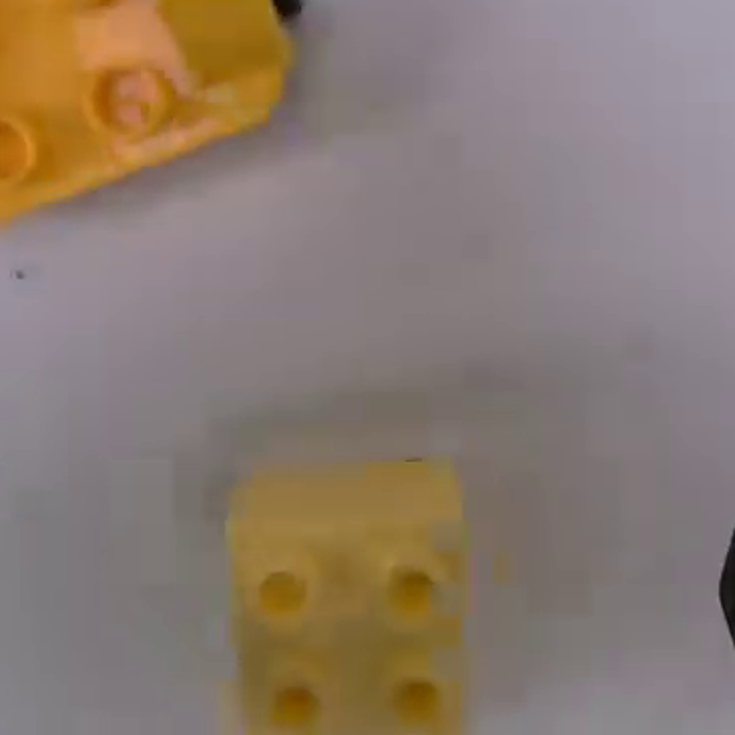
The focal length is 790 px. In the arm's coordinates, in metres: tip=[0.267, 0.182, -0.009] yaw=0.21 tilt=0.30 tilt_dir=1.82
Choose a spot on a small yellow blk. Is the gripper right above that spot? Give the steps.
Small yellow blk: at (350, 607)
Going straight down, the gripper lands at: (342, 541)
Gap right in the picture ≈ 0.001 m
Gap up in the picture ≈ -0.008 m
Picture right, in the arm's axes = (cos(yaw), sin(yaw)) = (cos(0.21), sin(0.21)) = (0.978, 0.208)
Picture up, in the arm's axes = (-sin(yaw), cos(yaw)) = (-0.208, 0.978)
Move = gap right * picture right + gap up * picture up = 0.001 * (0.978, 0.208) + (-0.008) * (-0.208, 0.978) = (0.003, -0.008) m
New position = tip + move = (0.267, 0.182) + (0.003, -0.008) = (0.270, 0.174) m
Length of the move = sqrt(0.003^2 + (-0.008)^2) = 0.009 m
Lined up (within 0.02 m)? 0.009 < 0.02, so yes
